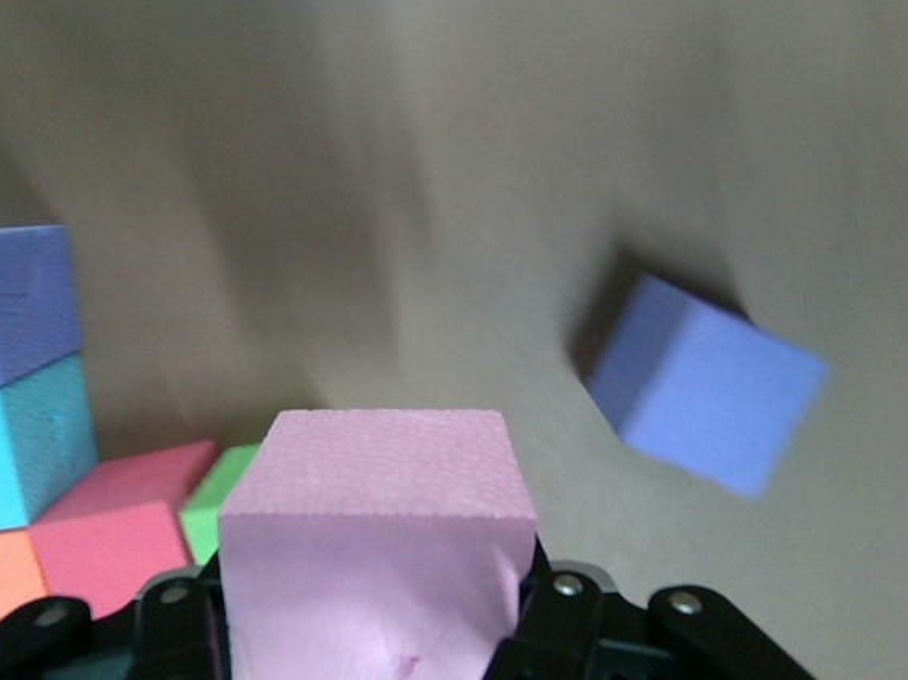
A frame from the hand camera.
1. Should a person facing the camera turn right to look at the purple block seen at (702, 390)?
No.
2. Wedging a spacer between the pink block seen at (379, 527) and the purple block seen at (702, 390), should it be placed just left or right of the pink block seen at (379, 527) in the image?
Right.
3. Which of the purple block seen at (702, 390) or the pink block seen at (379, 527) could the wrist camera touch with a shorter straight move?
The pink block.
